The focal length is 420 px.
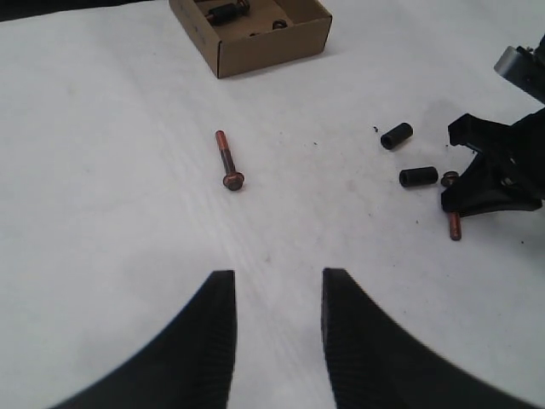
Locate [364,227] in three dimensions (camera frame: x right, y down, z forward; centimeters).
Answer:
(8.5, 3.8, 38.9)

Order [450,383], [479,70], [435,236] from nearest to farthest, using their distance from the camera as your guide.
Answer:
[450,383] < [435,236] < [479,70]

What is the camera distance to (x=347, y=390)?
0.09 m

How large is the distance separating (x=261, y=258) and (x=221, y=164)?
10.6 cm

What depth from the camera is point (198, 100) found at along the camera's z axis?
455 millimetres

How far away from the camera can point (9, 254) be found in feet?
1.06

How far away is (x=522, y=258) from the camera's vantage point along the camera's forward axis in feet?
1.29

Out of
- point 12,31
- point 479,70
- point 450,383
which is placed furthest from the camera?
point 479,70

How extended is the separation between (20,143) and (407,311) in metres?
0.37

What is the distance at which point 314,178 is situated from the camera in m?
0.41

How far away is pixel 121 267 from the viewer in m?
0.33

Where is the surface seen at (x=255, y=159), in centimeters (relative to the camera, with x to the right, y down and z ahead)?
(-1.7, -2.6, 41.7)

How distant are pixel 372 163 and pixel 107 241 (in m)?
0.27

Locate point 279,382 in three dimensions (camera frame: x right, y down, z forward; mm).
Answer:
(5, 138, 298)

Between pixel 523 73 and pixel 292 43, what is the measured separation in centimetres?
25.4

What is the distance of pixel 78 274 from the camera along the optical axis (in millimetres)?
322

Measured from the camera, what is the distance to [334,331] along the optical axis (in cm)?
10.1

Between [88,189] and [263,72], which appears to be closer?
[88,189]

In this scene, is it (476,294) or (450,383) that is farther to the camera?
(476,294)

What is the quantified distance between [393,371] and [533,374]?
33.9 centimetres

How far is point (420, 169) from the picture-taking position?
1.381 feet

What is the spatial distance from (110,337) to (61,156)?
0.18 m
